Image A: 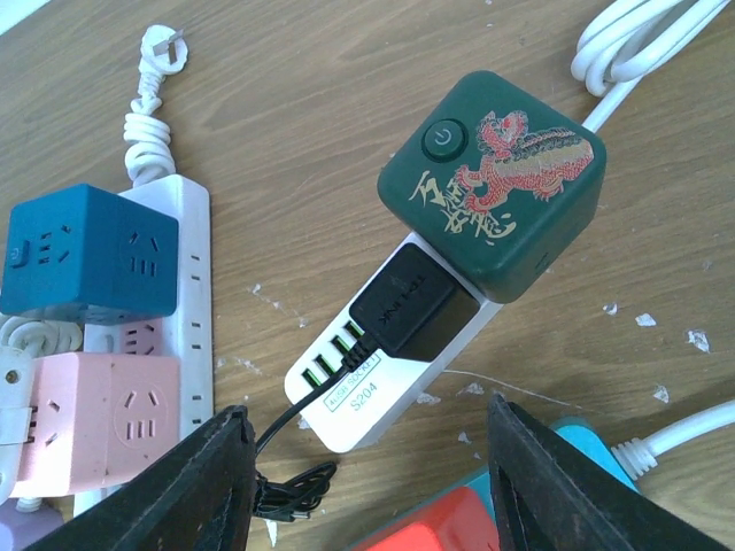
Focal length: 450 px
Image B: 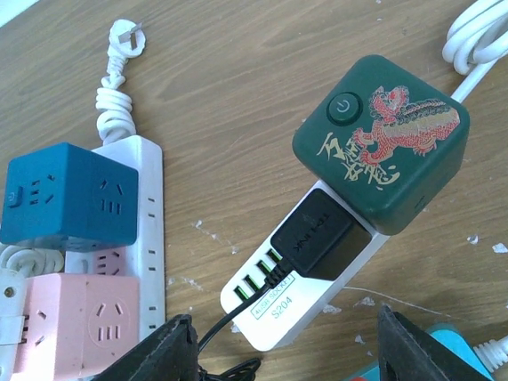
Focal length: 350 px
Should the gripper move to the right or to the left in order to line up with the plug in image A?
Left
